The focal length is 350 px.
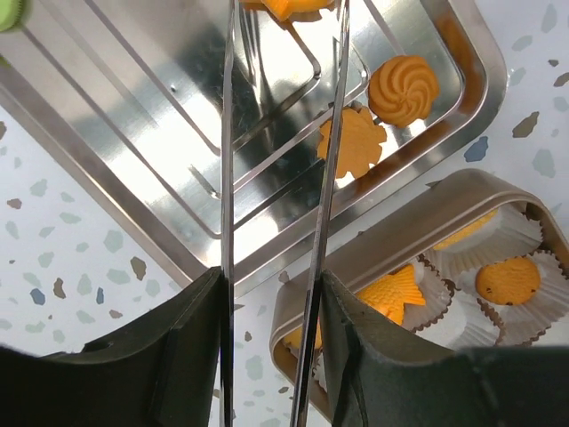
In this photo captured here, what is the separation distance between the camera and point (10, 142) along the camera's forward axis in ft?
0.787

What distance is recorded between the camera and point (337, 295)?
4.29 inches

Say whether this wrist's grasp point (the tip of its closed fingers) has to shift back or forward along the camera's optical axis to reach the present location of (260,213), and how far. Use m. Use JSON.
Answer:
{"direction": "forward", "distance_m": 0.101}

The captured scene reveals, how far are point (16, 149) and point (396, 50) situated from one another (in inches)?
10.43

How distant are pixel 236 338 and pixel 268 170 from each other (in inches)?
5.77

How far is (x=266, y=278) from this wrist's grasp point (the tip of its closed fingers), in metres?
0.111

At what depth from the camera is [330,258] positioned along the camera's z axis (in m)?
0.252

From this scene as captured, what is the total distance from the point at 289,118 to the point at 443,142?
0.323 feet

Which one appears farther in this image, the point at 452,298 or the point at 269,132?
the point at 452,298

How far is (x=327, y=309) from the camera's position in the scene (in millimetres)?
117

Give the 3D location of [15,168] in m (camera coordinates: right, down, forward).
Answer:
(-0.197, -0.034, 0.246)

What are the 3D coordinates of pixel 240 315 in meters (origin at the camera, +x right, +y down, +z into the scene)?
(-0.040, 0.080, 0.281)

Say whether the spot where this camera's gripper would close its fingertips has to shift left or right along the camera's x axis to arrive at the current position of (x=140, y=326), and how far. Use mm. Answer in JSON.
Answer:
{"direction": "left", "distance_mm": 29}

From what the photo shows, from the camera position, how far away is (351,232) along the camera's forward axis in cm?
25.2

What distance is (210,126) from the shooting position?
22.9cm

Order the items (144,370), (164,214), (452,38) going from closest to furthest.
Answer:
(144,370)
(452,38)
(164,214)

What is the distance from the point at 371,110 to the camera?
0.719 ft

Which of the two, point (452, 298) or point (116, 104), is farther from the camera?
point (452, 298)

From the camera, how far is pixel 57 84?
0.224 meters

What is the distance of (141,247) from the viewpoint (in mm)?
264

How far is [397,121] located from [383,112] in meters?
0.011

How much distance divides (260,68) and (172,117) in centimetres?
6.7

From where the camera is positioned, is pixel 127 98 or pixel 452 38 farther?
pixel 127 98

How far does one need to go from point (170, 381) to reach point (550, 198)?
265mm

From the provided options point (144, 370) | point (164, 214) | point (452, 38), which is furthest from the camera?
point (164, 214)

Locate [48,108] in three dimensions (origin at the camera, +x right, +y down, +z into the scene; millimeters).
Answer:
(-161, -71, 227)

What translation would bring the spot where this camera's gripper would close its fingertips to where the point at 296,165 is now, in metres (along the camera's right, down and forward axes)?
(0.012, -0.059, 0.087)
